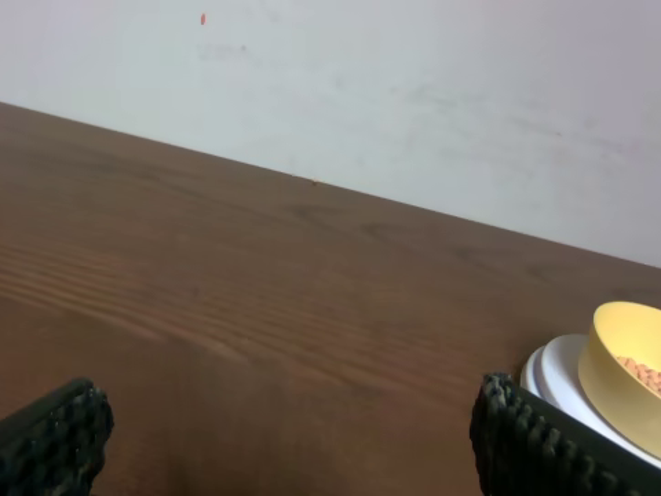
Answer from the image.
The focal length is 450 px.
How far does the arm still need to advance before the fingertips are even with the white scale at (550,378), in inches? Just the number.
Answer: 6.8
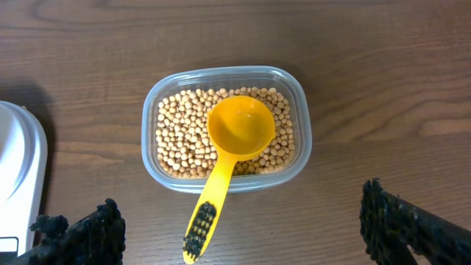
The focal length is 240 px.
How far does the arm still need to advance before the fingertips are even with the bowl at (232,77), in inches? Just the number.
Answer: 6.9
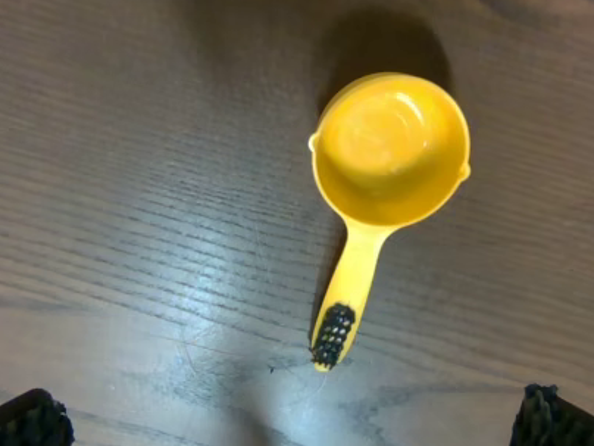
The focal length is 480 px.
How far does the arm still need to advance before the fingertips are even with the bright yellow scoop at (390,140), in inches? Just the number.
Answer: 5.9
